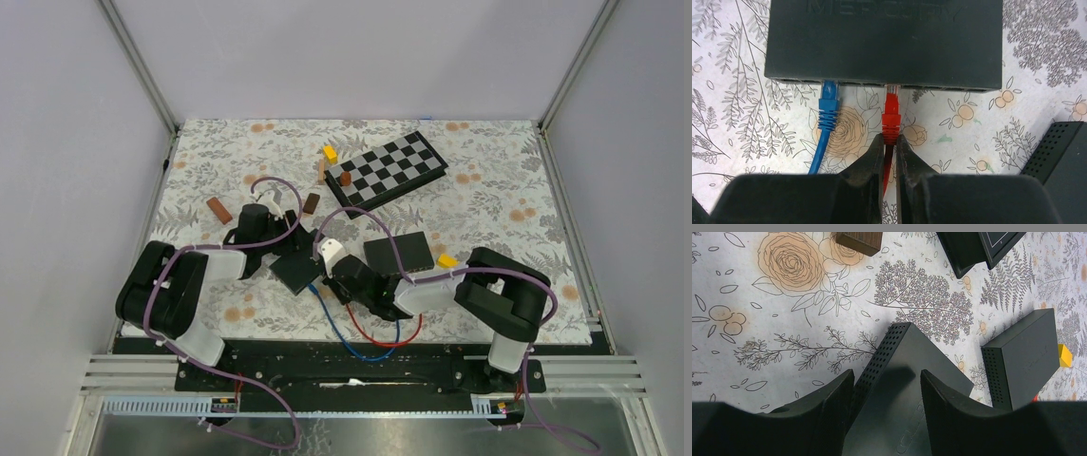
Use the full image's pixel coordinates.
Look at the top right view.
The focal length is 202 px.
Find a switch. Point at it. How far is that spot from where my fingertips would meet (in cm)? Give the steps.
Where the fingertips would meet: at (890, 139), depth ≈ 14.9 cm
Switch: at (883, 42), depth ≈ 13.3 cm
Forward = object depth − fingertip depth = 13.3 − 14.9 = -1.6 cm
Right of the fingertips ≈ -0.5 cm
Down from the fingertips ≈ -6.6 cm
Total distance = √(forward² + right² + down²) = √((-1.6)² + (-0.5)² + (-6.6)²) = 6.8 cm
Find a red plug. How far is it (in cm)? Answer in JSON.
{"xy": [892, 114], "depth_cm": 13.5}
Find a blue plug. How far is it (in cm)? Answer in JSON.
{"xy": [828, 104], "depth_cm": 14.0}
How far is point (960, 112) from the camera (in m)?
0.158
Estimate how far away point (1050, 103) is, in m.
0.160
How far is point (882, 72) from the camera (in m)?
0.132
